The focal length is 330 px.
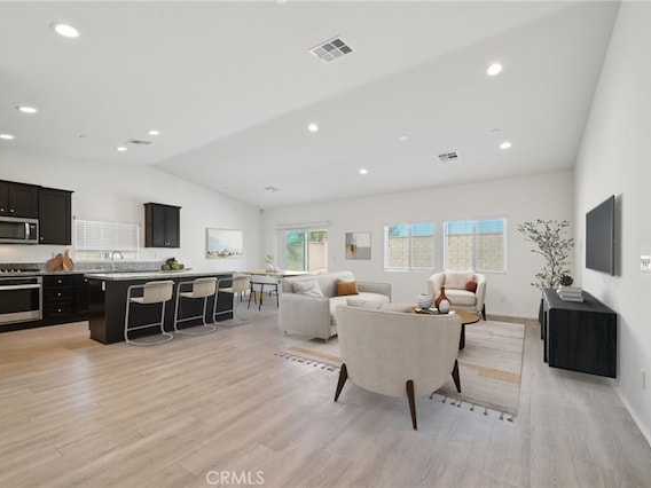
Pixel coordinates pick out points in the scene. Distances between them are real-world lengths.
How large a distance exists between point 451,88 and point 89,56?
3.79 metres

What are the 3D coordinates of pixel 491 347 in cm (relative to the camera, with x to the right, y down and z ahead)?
(214, 134, 426)

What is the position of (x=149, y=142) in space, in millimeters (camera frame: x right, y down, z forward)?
(-3074, -1771, 5632)

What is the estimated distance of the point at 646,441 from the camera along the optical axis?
7.17ft

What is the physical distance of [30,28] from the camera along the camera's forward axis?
2.57m

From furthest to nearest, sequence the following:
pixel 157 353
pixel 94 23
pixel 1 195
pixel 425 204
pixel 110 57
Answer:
pixel 425 204, pixel 1 195, pixel 157 353, pixel 110 57, pixel 94 23

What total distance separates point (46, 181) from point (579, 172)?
927 cm

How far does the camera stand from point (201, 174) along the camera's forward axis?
789cm

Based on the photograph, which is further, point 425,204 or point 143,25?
point 425,204

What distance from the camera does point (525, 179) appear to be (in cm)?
639

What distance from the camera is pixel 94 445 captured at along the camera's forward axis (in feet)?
6.82

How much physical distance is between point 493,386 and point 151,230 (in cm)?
714

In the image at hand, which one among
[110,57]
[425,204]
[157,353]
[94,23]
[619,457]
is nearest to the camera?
[619,457]

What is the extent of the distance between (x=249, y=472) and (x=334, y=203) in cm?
769

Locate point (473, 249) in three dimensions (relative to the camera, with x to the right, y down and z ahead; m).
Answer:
(3.12, 0.11, 6.93)

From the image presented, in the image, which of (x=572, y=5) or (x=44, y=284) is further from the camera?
(x=44, y=284)

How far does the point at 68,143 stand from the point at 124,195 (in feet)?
5.95

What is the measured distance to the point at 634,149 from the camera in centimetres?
256

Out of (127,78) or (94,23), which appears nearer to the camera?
(94,23)

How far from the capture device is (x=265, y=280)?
8.44m

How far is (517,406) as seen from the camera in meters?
2.67

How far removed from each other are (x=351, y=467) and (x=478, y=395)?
59.6 inches

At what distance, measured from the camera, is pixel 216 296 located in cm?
566
